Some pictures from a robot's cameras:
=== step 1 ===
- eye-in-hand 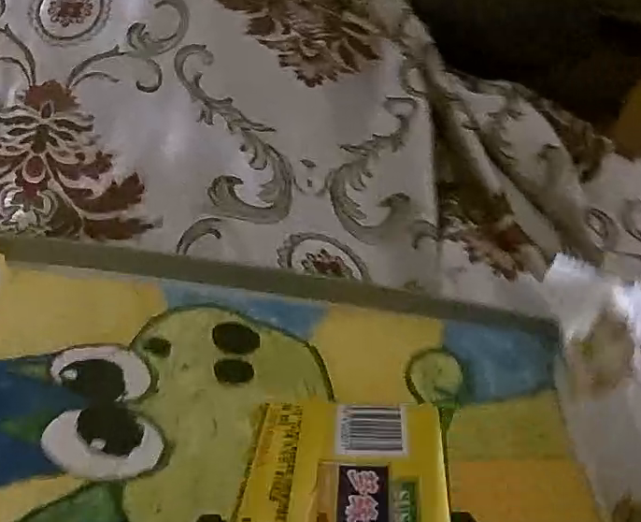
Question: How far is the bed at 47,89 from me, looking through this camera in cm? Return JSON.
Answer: {"estimate_cm": 46.5}

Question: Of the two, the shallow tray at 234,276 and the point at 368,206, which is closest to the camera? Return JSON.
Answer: {"estimate": "shallow tray at 234,276"}

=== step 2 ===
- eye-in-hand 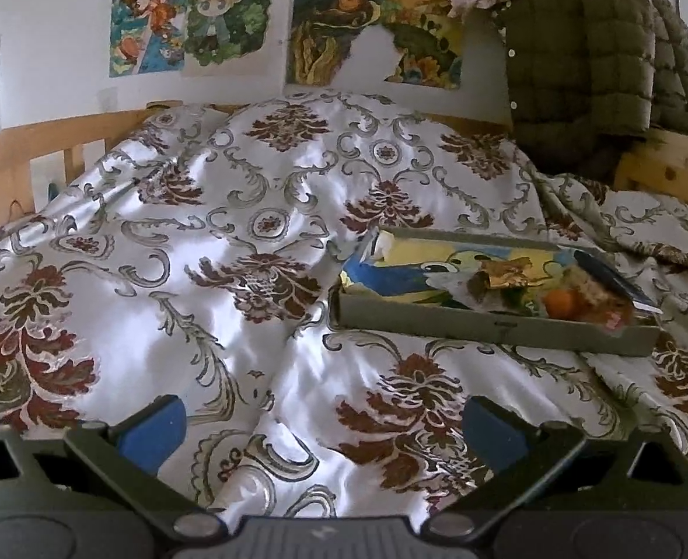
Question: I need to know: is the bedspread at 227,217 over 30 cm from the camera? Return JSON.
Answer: {"estimate": true}

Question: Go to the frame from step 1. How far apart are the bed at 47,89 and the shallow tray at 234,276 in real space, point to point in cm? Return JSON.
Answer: {"estimate_cm": 21.8}

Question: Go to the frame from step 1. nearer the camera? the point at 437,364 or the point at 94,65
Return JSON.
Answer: {"estimate": "point at 437,364"}

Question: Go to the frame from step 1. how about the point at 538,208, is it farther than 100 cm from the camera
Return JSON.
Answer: {"estimate": false}

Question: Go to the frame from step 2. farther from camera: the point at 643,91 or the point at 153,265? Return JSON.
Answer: {"estimate": "point at 643,91"}

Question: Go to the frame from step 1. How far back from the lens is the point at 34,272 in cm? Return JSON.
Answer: {"estimate_cm": 36.4}

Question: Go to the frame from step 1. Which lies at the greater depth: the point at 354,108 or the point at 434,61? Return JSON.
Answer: {"estimate": "point at 434,61"}

